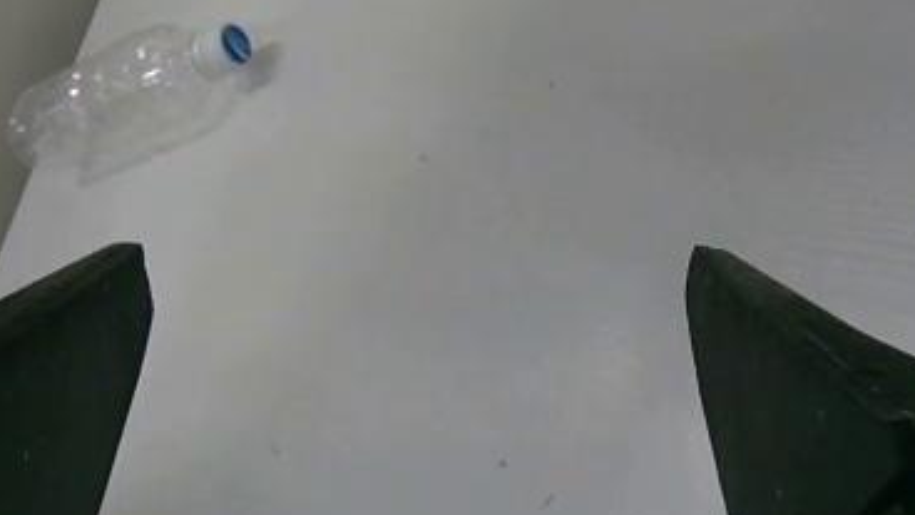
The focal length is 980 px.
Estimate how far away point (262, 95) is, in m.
0.60
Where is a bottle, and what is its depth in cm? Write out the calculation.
Location: (150, 90)
Endpoints: (108, 46), (160, 150)
Size in the image = √((160 − 108)² + (150 − 46)²) = 116 px
Physical size ≈ 8.0 cm
Distance = focal length × physical size ÷ size in the image = 980 × 8.0 ÷ 116 = 67.6 cm
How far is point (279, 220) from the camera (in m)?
0.54
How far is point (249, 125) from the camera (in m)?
0.59
